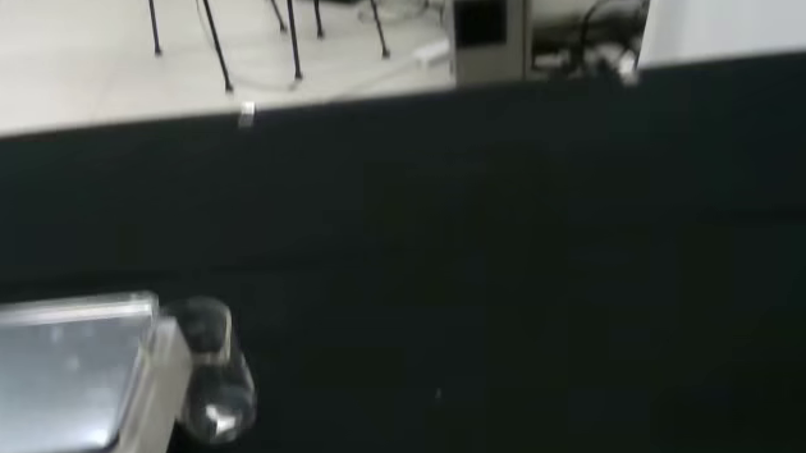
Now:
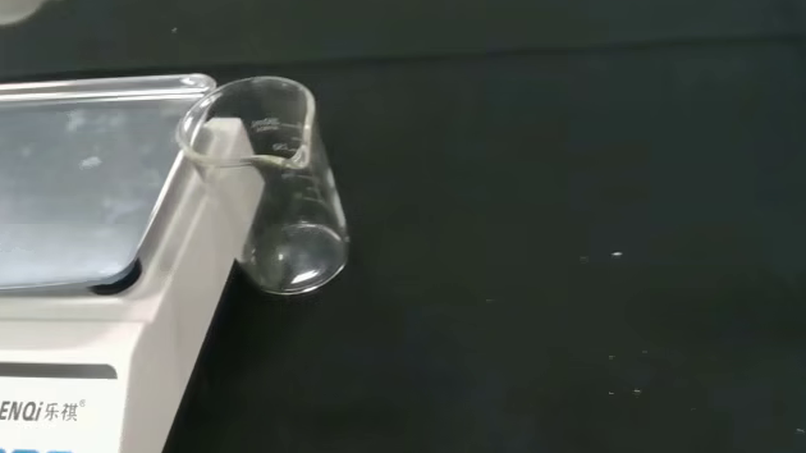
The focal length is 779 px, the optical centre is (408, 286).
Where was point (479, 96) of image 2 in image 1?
[342, 284]
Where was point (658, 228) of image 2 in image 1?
[461, 373]
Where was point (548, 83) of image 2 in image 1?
[389, 272]
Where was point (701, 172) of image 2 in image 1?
[489, 332]
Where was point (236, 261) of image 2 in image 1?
[176, 420]
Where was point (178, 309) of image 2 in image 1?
out of view
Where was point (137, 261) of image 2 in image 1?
[116, 431]
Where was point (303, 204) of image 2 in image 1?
[223, 378]
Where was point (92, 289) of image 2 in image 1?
out of view
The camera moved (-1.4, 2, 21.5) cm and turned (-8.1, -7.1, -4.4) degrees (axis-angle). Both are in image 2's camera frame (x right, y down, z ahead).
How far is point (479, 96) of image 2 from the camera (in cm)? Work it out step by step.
Match in image 1: (342, 284)
Lens distortion: small
Corrected for the turn = (342, 284) rotated by (8.1, 7.1, 4.4) degrees = (443, 172)
Disparity in y = 172 − 96 = 76 px
Pixels from centre = 172 − 286 = -114 px
Depth = (focal length × move down − pixels from centre × move ahead) ÷ disparity = (779 × 2 − (-114) × 21.5) ÷ 76 = (1558 − (-2451)) ÷ 76 = 4009 ÷ 76 = 52.8 cm
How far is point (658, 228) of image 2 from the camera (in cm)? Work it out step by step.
Match in image 1: (461, 373)
Lens distortion: small
Corrected for the turn = (461, 373) rotated by (8.1, 7.1, 4.4) degrees = (556, 271)
Disparity in x = 556 − 658 = -102 px
Pixels from centre = 556 − 408 = 148 px
Depth = (focal length × move right − pixels from centre × move ahead) ÷ disparity = (779 × (-1.4) − 148 × 21.5) ÷ (-102) = (-1090.6 − 3182) ÷ (-102) = -4272.6 ÷ (-102) = 41.9 cm
